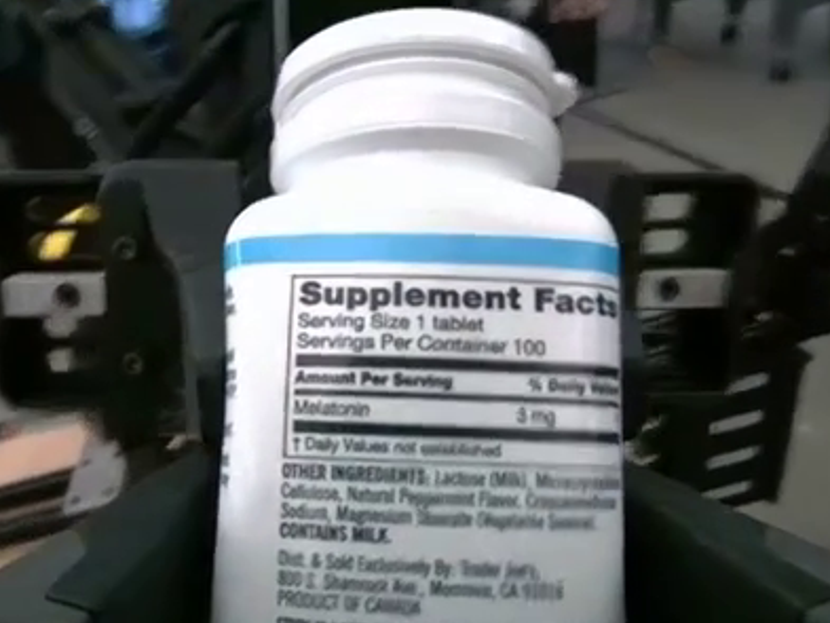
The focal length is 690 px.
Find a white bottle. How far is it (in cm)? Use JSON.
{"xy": [417, 581], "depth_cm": 7.4}
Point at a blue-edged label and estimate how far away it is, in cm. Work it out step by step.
Pixel: (309, 248)
Edges: (224, 250), (617, 256)
Apparent span = √((617 - 224)² + (256 - 250)²) = 393 px
Actual span ≈ 4.8 cm
Distance from the camera = focal length × actual span / apparent span = 690 × 4.8 / 393 = 8.4 cm
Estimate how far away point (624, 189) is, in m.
0.146
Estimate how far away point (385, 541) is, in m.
0.075
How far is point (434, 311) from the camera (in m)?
0.078
